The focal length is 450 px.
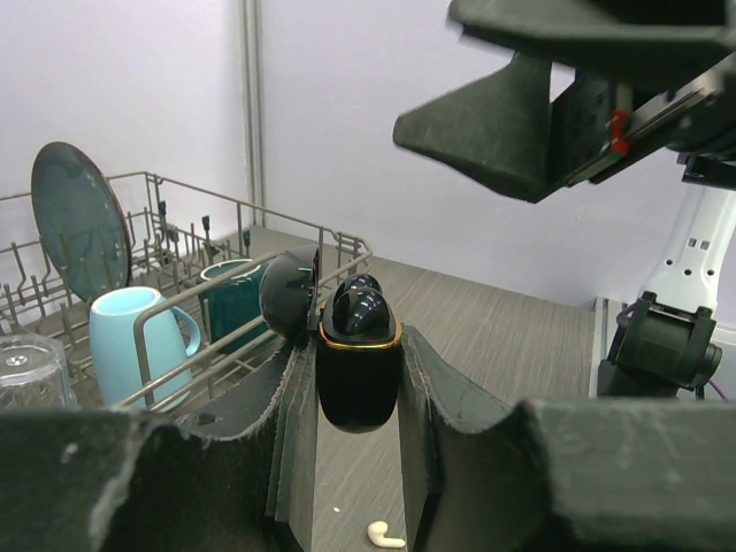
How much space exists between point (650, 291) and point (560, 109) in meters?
0.310

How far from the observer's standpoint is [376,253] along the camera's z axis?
3.045ft

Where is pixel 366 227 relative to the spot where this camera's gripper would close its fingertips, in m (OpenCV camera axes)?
(-0.003, -0.122, 0.769)

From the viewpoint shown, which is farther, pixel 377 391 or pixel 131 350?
pixel 131 350

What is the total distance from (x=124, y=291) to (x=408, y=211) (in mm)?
557

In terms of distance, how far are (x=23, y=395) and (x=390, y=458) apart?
12.21 inches

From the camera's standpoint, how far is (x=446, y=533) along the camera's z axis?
69 millimetres

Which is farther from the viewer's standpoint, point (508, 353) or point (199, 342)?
point (508, 353)

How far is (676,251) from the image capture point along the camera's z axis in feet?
1.449

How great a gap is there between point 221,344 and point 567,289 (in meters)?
0.638

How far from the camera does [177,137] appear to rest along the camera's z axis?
80.1 cm

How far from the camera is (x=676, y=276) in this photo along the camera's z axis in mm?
438

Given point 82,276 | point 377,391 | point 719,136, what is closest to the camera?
point 377,391

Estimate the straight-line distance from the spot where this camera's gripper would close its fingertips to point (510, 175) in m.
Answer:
0.114

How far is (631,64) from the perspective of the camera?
136 mm

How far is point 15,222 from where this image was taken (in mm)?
594

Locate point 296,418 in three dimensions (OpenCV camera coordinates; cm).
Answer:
(-1.4, 2.7, 8.7)

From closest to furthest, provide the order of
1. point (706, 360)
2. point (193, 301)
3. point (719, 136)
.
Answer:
point (719, 136), point (706, 360), point (193, 301)

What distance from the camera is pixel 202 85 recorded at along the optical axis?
824 millimetres

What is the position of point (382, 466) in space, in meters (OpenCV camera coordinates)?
(0.013, 0.181, 0.434)

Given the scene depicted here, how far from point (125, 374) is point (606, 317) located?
65.7 cm

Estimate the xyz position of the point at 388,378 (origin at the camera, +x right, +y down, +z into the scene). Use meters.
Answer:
(0.005, 0.027, 0.122)

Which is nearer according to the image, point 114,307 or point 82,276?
point 114,307

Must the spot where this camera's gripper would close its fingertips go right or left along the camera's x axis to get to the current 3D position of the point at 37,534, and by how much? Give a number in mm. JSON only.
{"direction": "left", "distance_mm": 18}

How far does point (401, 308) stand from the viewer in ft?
2.341

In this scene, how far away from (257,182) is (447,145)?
860 mm

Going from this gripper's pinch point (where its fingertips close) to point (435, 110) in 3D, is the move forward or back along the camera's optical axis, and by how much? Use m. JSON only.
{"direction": "forward", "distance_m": 0.057}
